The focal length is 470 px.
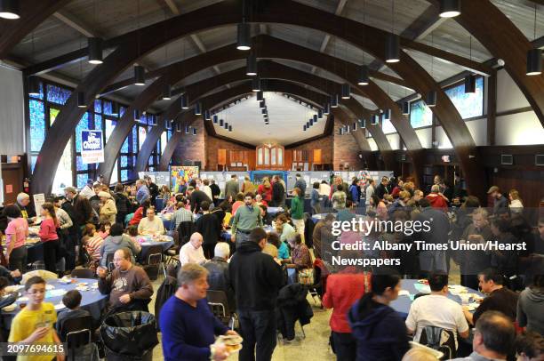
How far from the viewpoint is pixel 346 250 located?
412 centimetres

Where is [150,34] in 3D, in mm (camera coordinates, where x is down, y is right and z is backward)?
(-3465, -2875, -11148)

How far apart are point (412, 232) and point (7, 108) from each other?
9632mm

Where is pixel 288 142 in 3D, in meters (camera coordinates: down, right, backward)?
(-2.44, 1.06, -30.44)

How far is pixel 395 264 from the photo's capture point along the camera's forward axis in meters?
6.09

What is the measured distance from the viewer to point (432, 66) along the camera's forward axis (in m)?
13.7

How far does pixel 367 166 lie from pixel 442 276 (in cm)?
2157

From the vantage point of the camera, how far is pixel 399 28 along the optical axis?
11172 millimetres

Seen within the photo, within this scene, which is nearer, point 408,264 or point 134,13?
point 408,264

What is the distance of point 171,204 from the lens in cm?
1114

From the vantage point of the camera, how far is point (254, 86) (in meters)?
15.5

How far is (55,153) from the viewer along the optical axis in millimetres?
11977

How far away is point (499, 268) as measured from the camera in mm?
5309

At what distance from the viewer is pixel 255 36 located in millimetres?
14609

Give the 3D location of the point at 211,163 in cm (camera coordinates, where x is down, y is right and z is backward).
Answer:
(-106, -372, -2873)

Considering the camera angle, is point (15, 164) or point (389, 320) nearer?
point (389, 320)

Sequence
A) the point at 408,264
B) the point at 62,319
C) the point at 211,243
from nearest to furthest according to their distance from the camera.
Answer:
1. the point at 62,319
2. the point at 408,264
3. the point at 211,243

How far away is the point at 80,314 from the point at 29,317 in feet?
2.10

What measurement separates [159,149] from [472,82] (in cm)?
1934

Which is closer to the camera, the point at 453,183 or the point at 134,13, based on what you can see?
the point at 134,13

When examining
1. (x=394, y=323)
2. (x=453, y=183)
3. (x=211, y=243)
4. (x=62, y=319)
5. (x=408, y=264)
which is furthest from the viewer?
(x=453, y=183)

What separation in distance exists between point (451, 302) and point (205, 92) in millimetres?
16807

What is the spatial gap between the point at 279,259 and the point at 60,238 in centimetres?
402
